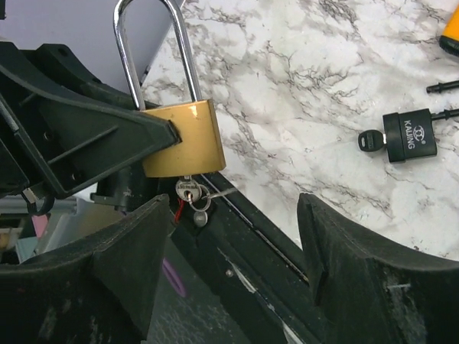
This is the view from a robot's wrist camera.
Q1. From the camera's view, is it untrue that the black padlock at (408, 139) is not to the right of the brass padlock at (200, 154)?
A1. Yes

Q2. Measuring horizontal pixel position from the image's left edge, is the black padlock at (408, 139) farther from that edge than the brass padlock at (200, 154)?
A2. Yes

